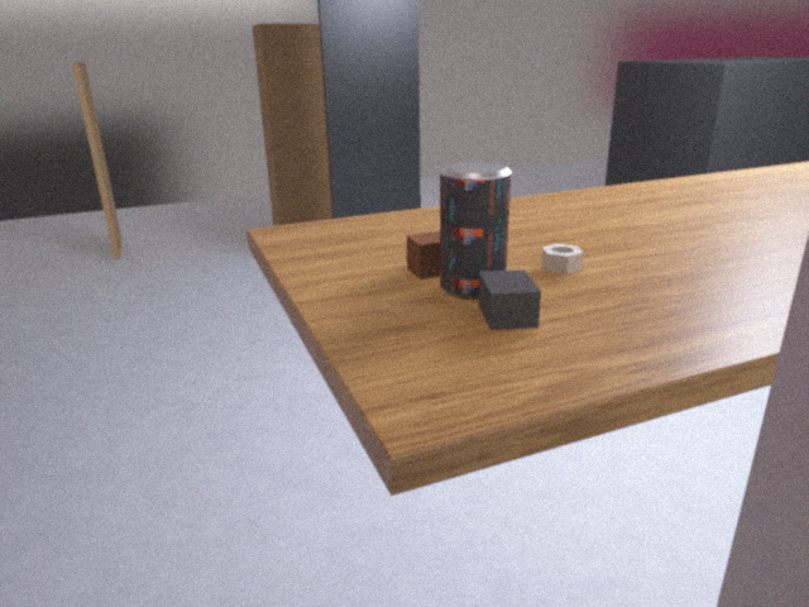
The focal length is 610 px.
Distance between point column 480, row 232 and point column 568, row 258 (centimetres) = 13.4cm
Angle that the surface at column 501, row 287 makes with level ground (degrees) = 1°
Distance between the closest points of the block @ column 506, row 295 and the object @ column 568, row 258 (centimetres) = 9.6cm
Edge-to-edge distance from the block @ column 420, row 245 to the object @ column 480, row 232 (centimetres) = 1.3cm
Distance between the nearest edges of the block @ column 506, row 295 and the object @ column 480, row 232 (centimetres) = 0.9cm
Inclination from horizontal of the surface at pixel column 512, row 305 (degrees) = 90°
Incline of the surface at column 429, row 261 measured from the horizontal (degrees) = 90°
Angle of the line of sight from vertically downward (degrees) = 67°
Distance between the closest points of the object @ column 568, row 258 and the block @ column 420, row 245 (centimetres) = 10.1cm
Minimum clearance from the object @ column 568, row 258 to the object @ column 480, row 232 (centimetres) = 6.5cm
